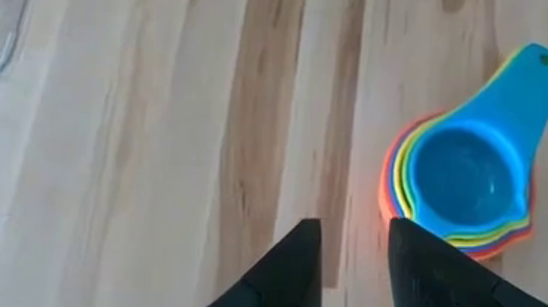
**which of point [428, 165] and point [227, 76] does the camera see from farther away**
Point [227, 76].

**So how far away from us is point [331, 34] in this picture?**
13.8in.

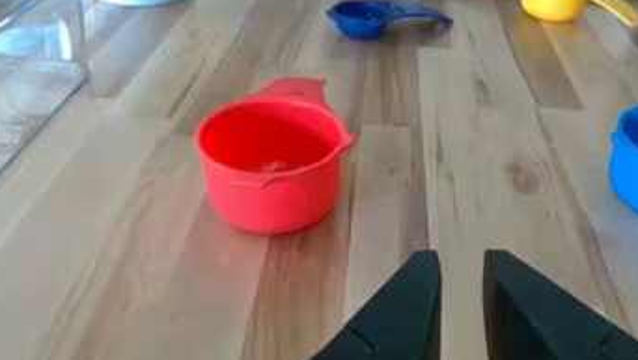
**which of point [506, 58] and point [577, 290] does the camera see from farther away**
Point [506, 58].

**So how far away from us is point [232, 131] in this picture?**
14.1in.

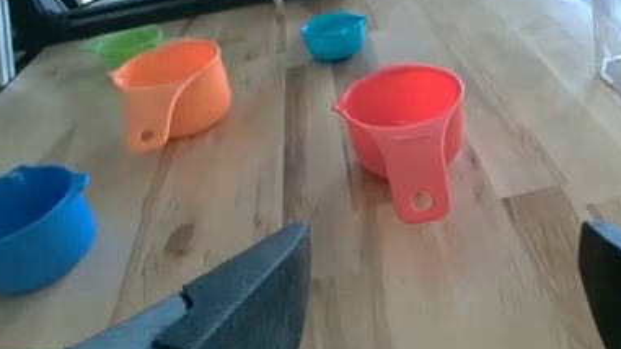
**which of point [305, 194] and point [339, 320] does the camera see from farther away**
Point [305, 194].

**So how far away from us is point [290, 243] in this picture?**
3.7in.

